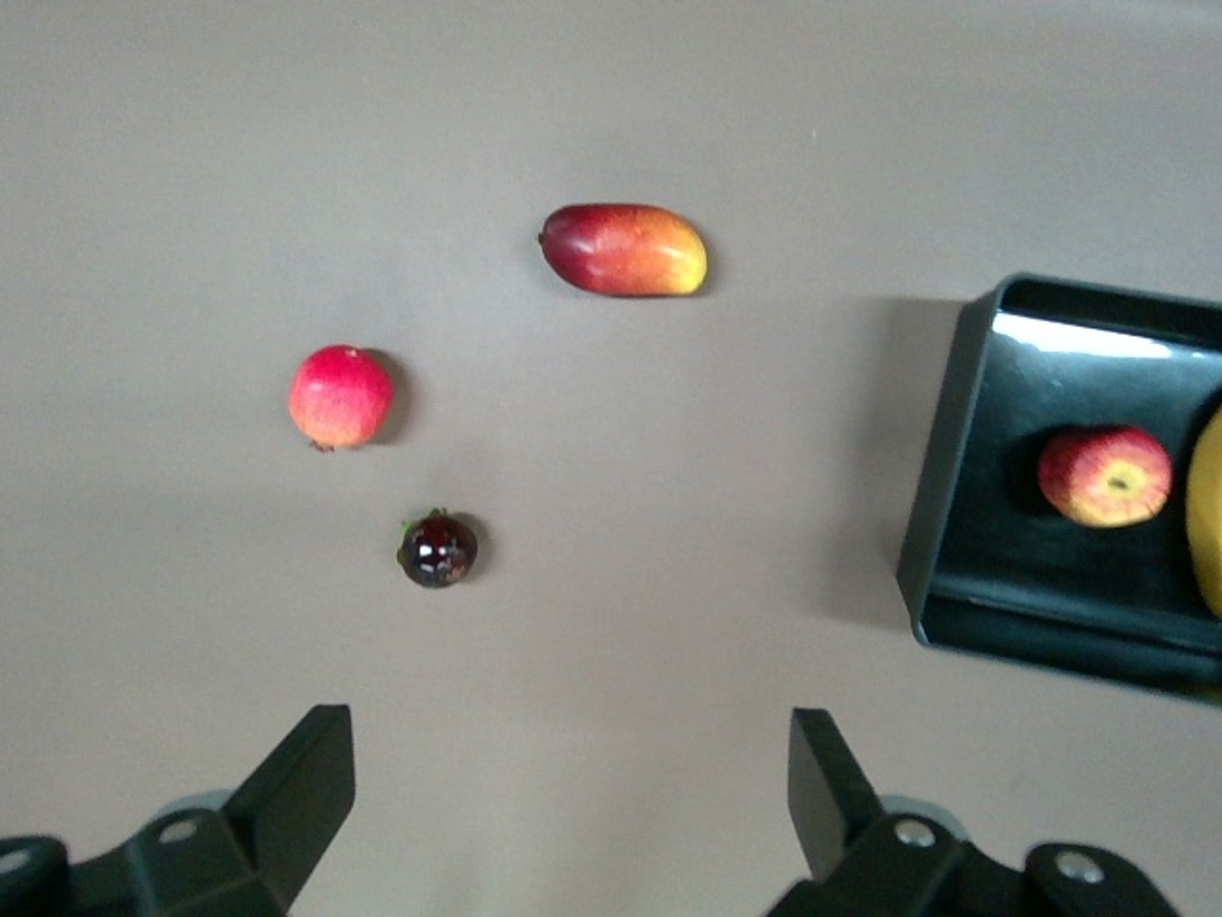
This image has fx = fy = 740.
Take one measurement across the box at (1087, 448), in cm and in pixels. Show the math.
Physical size ≈ 25.0 cm
Edges: (1053, 666), (1113, 288)
Apparent size = √((1113 - 1053)² + (666 - 288)²) = 383 px
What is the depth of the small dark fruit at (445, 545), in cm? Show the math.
Physical size ≈ 6.1 cm
Edges: (403, 567), (473, 532)
Apparent size = √((473 - 403)² + (567 - 532)²) = 78 px
Depth = focal length × physical size / apparent size = 740 × 6.1 / 78 = 57.9 cm
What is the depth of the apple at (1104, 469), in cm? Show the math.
Physical size ≈ 6.7 cm
Edges: (1104, 425), (1104, 526)
Apparent size = 526 - 425 = 101 px
Depth = focal length × physical size / apparent size = 740 × 6.7 / 101 = 49.1 cm
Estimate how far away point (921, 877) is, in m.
0.10
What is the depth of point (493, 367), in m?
0.60
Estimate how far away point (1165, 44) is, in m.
0.49
